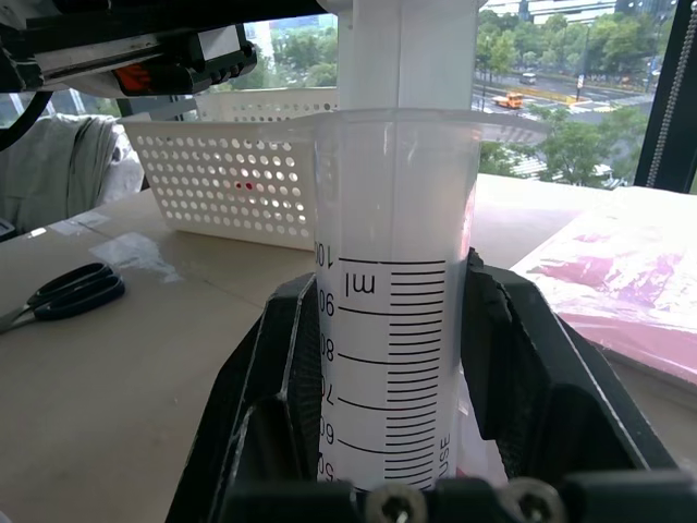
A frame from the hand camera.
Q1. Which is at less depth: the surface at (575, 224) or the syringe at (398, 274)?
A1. the syringe at (398, 274)

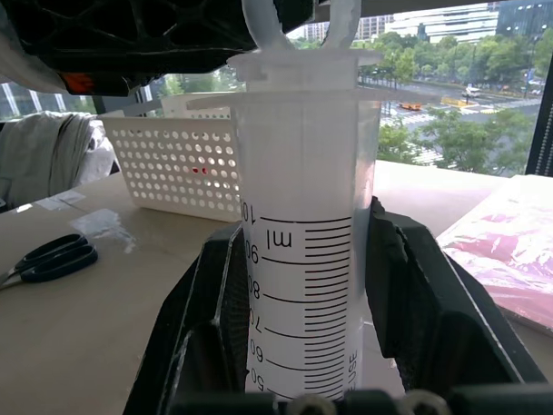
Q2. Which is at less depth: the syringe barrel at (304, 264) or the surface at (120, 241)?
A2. the syringe barrel at (304, 264)

